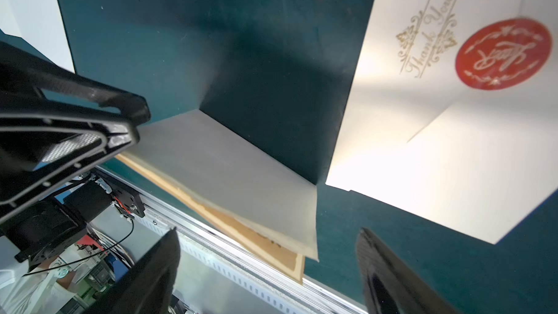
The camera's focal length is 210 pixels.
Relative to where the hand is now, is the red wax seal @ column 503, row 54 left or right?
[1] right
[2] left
[1] right
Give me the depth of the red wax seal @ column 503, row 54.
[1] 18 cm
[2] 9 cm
[2] 9 cm
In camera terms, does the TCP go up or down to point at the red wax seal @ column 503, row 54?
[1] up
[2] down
[1] up
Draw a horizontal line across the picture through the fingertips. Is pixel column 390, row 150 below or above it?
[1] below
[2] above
[2] above
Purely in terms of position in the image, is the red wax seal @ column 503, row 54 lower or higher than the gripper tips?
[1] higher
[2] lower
[1] higher
